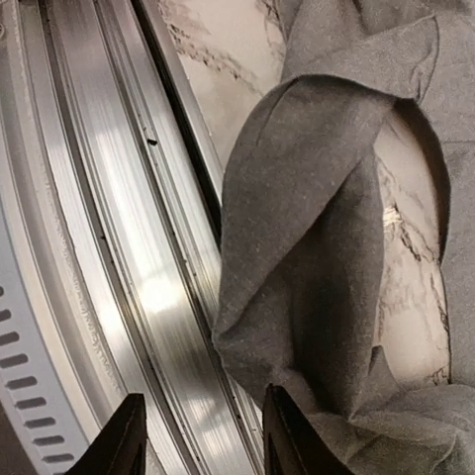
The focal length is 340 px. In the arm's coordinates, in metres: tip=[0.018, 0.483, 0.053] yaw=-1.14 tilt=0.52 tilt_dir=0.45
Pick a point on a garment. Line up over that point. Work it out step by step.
Garment: pixel (320, 261)
Where the gripper would land: (200, 365)
Offset right in the picture ≈ 0.045 m
Offset up in the picture ≈ 0.043 m
Picture right, in the arm's axes = (cos(yaw), sin(yaw)) = (cos(-1.14), sin(-1.14)) = (0.418, -0.909)
Picture up, in the arm's axes = (-sin(yaw), cos(yaw)) = (0.909, 0.418)
Move = offset right × picture right + offset up × picture up = 0.045 × (0.418, -0.909) + 0.043 × (0.909, 0.418) = (0.058, -0.023) m
New position = tip + move = (0.018, 0.483) + (0.058, -0.023) = (0.076, 0.460) m
Distance to move = √(0.058² + (-0.023)²) = 0.062 m
Lined up before moving (within 0.02 m)? 0.062 ≥ 0.02, so no
